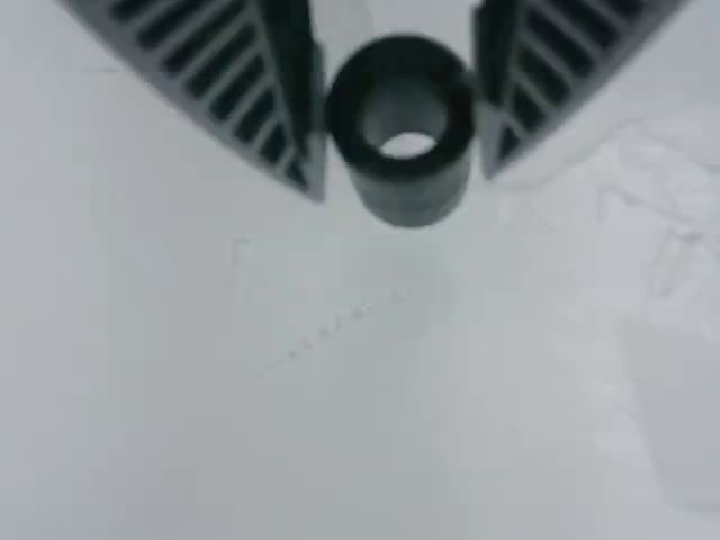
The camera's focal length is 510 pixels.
| true distance pixel [389, 236] to pixel [477, 183] | 3.9 cm |
| camera depth of pixel [5, 487] | 21.5 cm |
| pixel [389, 236] depth (from camera) | 19.7 cm |
| pixel [477, 183] depth from viewpoint | 19.3 cm |
| camera-to-pixel [19, 356] distance | 21.7 cm |
| pixel [179, 122] ↔ pixel [20, 377] distance | 12.8 cm |
| depth to pixel [179, 122] | 21.2 cm |
| distance between pixel [19, 356] and pixel [57, 19] | 14.7 cm |
